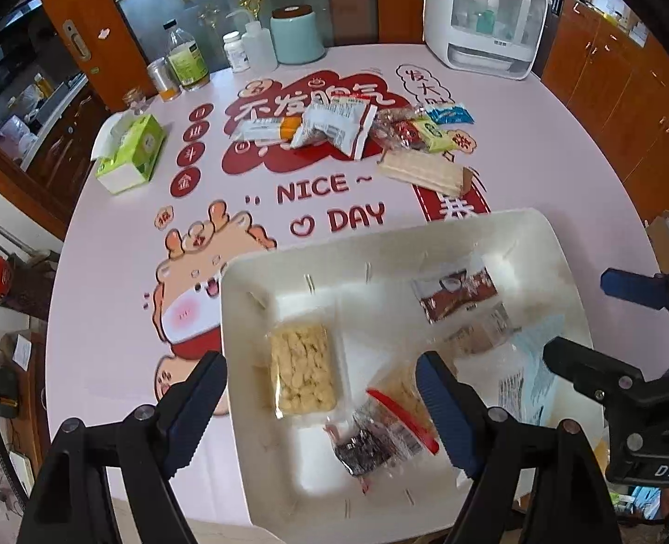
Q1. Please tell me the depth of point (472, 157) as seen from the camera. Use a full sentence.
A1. From the viewpoint of this photo, point (472, 157) is 14.6 inches away.

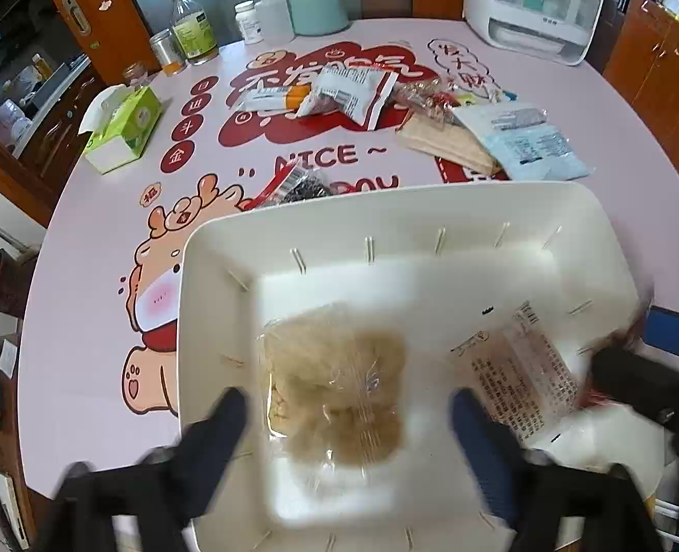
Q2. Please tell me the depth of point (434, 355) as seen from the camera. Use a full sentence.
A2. From the viewpoint of this photo, point (434, 355) is 9.2 inches away.

